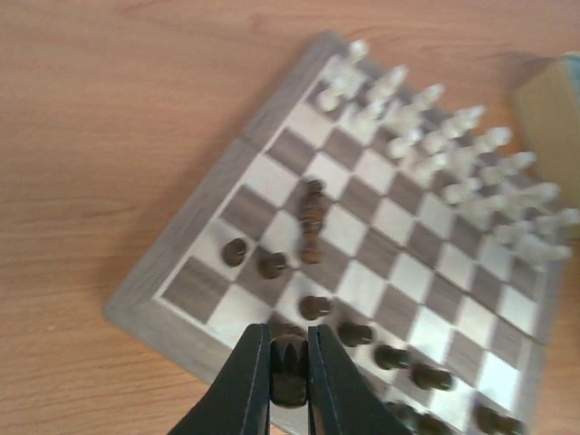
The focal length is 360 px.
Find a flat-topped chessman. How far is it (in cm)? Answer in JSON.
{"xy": [353, 334], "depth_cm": 21.6}
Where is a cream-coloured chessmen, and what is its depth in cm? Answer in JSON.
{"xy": [400, 147], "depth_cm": 27.8}
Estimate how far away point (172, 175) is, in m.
0.254
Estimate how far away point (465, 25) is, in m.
0.412
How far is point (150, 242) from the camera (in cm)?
23.6
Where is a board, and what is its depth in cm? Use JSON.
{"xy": [408, 269], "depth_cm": 25.8}
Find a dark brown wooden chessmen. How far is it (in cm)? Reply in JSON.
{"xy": [313, 212], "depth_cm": 23.4}
